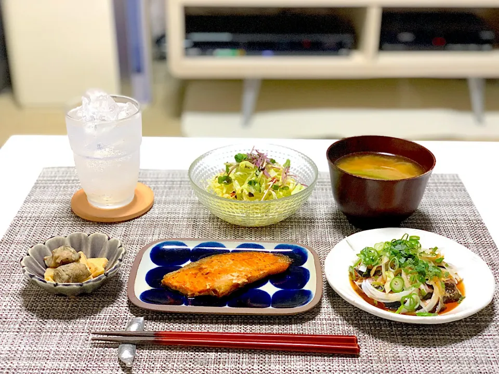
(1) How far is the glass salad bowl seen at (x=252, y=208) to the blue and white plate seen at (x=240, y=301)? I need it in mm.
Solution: roughly 135 millimetres
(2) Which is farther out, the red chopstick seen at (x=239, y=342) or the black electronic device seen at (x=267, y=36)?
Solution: It's the black electronic device.
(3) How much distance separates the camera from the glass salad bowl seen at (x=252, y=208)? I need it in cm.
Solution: 88.7 centimetres or so.
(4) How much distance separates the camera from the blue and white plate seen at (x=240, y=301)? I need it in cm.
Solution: Its depth is about 78.1 centimetres.
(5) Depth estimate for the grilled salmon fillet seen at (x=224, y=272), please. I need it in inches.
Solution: 31.5 inches, roughly.
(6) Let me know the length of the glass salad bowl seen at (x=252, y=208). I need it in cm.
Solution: Approximately 13.4 centimetres.
